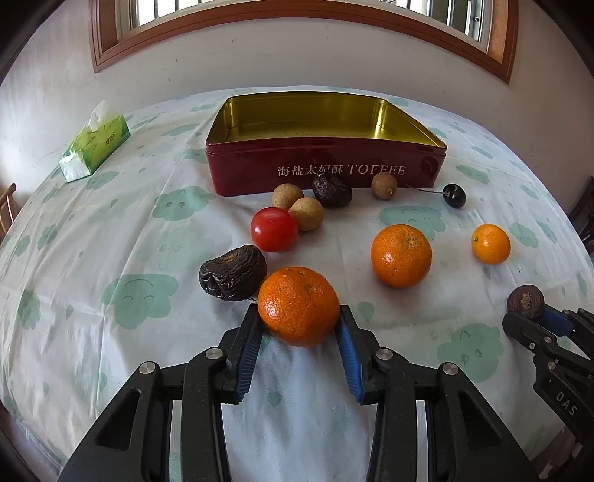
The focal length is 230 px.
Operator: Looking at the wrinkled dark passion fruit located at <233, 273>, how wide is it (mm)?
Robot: 38
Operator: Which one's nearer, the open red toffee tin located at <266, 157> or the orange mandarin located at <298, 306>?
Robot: orange mandarin
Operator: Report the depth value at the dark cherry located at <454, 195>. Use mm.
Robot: 186
